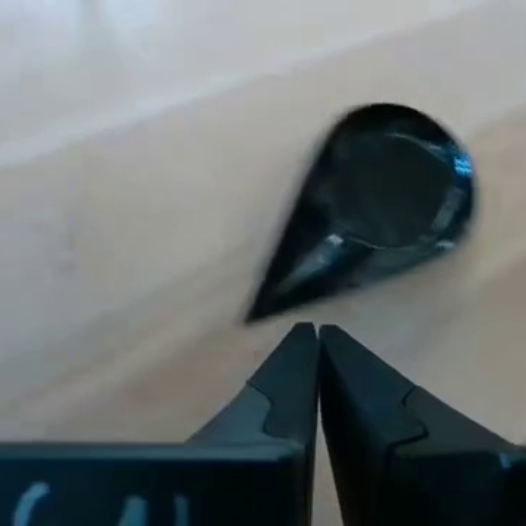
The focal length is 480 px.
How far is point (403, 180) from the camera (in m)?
0.143
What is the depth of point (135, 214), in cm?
12.8
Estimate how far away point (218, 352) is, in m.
0.123
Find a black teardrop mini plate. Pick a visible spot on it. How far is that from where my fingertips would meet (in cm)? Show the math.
Where the fingertips would meet: pixel (325, 350), depth ≈ 11.0 cm
Black teardrop mini plate: pixel (392, 193), depth ≈ 14.1 cm
Ahead = object depth - fingertip depth = 14.1 - 11.0 = 3.1 cm
Right of the fingertips ≈ 2.3 cm
Down from the fingertips ≈ -4.1 cm
Distance = √(ahead² + right² + down²) = √(3.1² + 2.3² + (-4.1)²) = 5.6 cm
